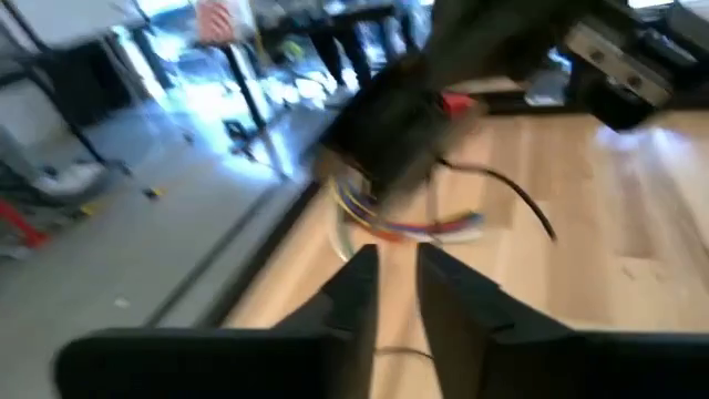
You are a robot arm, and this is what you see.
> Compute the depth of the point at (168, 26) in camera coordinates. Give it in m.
3.482
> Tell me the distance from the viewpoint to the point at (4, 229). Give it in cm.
243.7
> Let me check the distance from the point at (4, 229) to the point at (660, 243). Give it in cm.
343.0
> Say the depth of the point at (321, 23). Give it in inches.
75.9
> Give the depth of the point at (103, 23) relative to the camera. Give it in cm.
323.8
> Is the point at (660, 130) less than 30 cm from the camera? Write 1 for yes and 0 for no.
0
